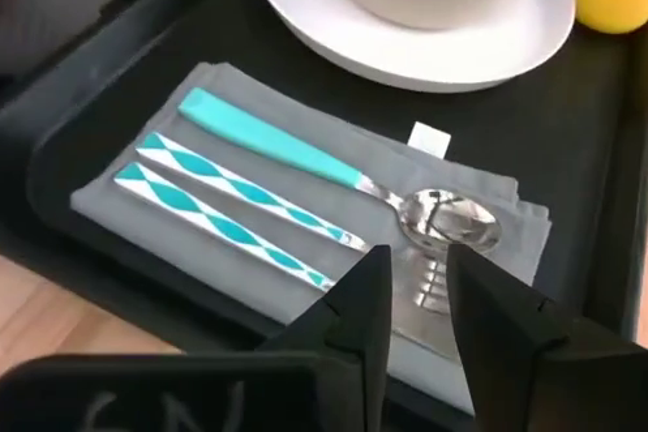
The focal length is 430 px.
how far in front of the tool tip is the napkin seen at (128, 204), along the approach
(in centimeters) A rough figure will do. 11
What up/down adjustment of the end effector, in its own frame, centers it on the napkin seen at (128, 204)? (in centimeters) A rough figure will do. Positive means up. -2
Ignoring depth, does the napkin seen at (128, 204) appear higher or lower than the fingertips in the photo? higher
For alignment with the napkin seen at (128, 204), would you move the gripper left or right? left
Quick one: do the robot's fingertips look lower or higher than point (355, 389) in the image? higher
